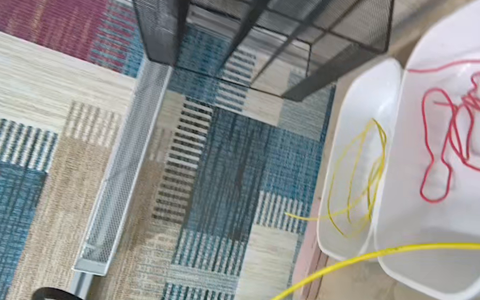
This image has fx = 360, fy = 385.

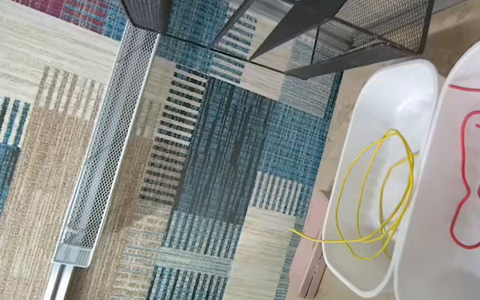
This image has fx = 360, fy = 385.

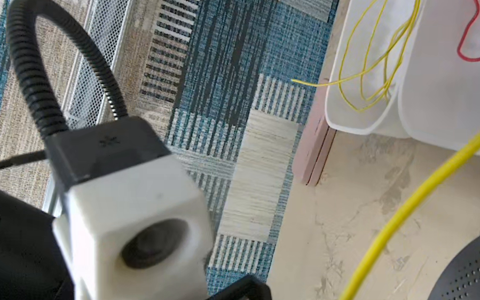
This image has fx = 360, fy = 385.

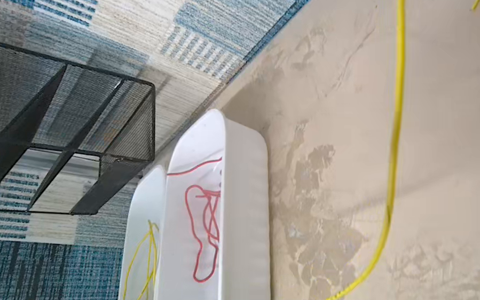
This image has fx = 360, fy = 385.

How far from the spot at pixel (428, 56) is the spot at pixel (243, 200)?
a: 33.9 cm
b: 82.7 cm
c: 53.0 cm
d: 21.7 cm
d: 21.7 cm
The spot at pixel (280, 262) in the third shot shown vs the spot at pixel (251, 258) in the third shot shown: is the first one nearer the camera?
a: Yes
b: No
a: Yes
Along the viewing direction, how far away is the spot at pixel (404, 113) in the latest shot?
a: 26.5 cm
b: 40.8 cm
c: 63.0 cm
a: 26.5 cm
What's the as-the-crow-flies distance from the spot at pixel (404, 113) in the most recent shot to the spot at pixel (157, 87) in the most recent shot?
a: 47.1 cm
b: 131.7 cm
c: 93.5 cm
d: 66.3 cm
a: 47.1 cm
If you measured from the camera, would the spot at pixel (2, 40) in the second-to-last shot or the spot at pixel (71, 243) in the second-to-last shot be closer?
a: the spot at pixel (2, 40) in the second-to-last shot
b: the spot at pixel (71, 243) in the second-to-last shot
b: the spot at pixel (71, 243) in the second-to-last shot
